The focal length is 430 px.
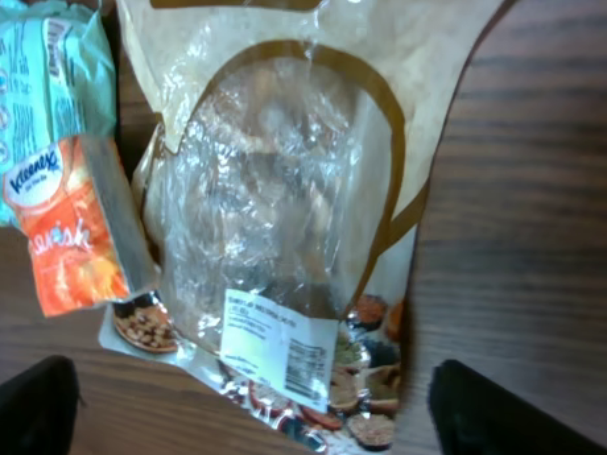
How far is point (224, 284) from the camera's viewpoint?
0.173 m

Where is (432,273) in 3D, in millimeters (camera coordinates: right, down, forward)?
(46, 17, 162)

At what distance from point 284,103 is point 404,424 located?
0.142 metres

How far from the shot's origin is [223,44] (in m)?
0.140

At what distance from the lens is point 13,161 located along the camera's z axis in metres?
0.217

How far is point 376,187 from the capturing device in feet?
0.482

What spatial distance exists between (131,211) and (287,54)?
0.101m

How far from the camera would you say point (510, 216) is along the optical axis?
14.5cm

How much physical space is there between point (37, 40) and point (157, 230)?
0.108m

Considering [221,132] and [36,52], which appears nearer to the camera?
[221,132]

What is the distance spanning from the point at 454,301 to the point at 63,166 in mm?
161

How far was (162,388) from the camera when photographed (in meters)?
0.264

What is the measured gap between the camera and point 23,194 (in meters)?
0.173

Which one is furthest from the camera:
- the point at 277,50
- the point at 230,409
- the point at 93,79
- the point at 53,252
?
the point at 230,409

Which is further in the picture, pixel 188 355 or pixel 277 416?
pixel 188 355

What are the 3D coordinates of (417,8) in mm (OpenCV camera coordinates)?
(31, -61, 122)

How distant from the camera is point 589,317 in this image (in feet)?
0.471

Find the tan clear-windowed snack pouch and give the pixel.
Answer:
[275,224]
